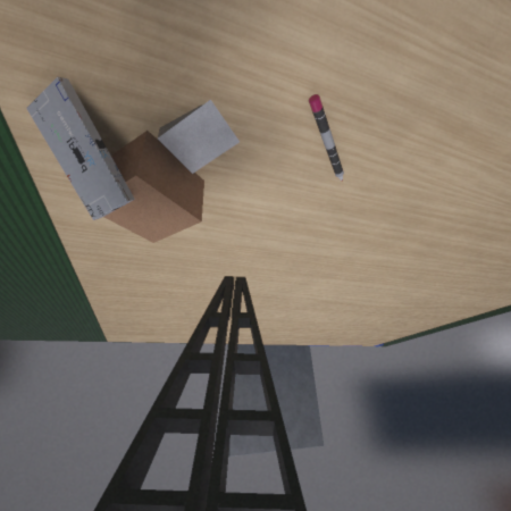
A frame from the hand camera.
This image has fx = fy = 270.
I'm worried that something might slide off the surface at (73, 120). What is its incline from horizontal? 43°
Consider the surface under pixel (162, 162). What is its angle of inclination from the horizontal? 90°
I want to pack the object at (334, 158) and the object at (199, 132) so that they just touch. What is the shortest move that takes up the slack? 7.8 centimetres
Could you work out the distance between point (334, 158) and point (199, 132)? 14.5 centimetres
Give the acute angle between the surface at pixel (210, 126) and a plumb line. 75°
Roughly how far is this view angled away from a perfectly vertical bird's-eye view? 62°
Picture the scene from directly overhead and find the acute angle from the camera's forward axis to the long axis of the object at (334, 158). 26°
